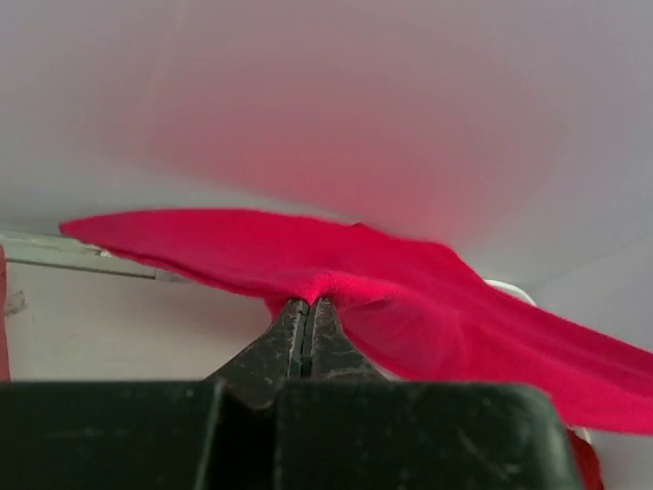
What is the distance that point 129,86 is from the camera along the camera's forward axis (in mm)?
390

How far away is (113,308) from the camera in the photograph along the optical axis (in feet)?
1.776

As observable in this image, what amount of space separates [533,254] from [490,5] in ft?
1.818

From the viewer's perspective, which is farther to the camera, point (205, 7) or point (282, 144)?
point (282, 144)

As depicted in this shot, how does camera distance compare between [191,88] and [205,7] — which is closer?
[205,7]

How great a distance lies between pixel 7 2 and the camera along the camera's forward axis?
31.5 centimetres

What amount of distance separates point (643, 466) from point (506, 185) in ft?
1.786

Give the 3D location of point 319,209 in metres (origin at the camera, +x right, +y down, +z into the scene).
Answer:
(-0.009, -0.047, 0.603)

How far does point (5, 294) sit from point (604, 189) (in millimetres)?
776

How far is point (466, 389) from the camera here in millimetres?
34

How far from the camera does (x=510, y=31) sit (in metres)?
0.396

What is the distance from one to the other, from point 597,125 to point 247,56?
16.13 inches

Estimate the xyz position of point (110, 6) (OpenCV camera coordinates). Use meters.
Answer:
(-0.156, -0.173, 0.328)

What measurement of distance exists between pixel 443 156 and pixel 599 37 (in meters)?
0.189

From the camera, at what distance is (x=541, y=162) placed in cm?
57.3

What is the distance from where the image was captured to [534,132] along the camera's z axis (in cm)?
52.0

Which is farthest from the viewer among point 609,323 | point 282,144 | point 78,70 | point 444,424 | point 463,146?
point 609,323

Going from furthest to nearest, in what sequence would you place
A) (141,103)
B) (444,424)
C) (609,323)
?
(609,323) → (141,103) → (444,424)

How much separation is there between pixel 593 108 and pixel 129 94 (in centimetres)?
48.1

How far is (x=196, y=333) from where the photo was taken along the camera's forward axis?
1.912ft

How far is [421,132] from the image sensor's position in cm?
49.6

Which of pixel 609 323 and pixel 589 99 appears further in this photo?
pixel 609 323

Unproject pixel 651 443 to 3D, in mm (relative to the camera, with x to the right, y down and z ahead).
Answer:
(538, 329, 727)
